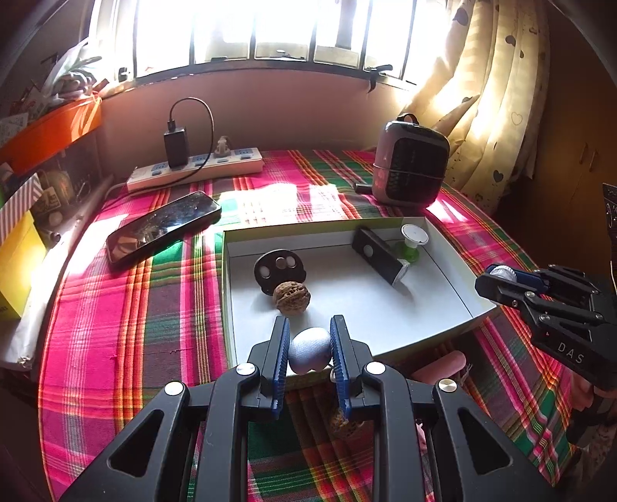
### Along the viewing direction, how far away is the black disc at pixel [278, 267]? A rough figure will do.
about 21 centimeters

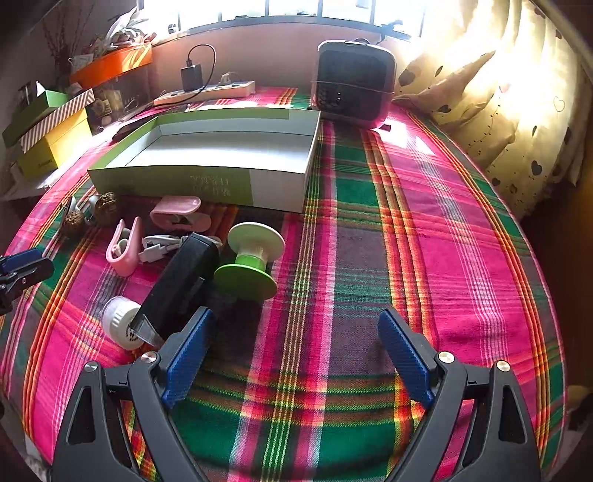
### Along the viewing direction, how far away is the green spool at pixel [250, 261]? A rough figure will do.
about 11 centimeters

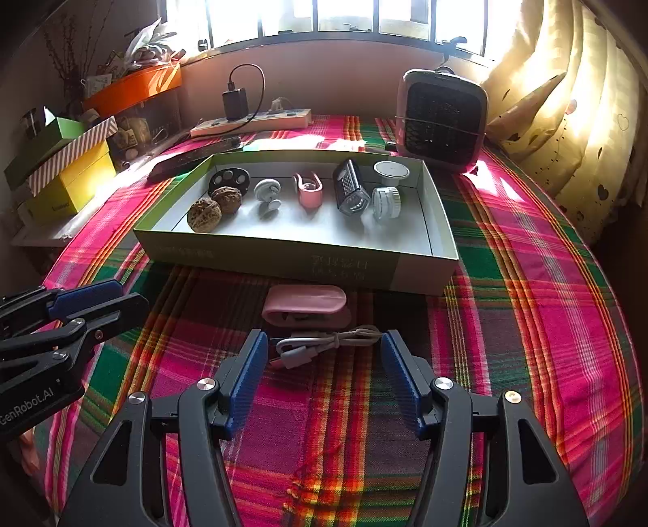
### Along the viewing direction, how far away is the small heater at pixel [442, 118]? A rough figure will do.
about 23 centimeters

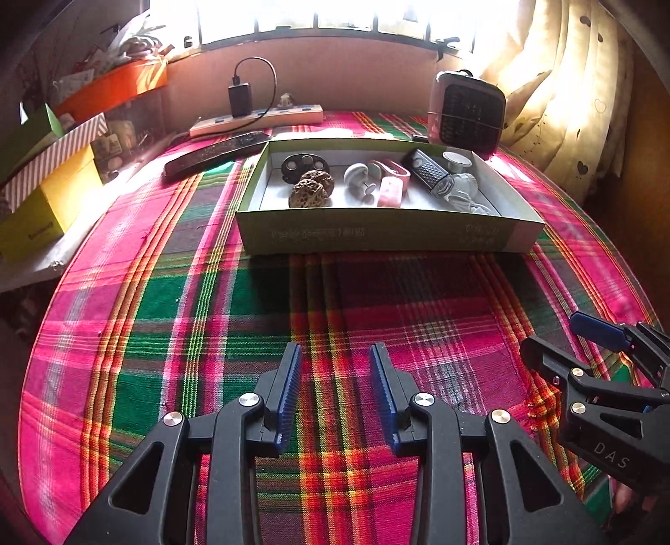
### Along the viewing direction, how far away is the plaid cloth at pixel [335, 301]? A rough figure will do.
about 15 centimeters

